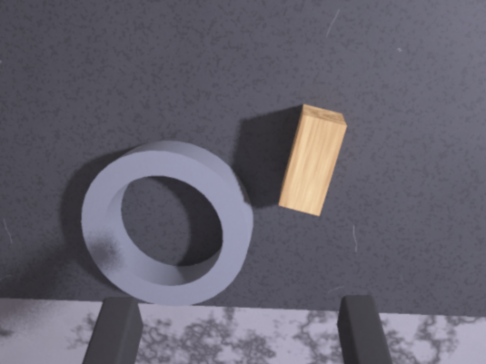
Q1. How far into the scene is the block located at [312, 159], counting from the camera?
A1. Its depth is about 228 millimeters.

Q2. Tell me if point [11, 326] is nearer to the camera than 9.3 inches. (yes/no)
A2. no

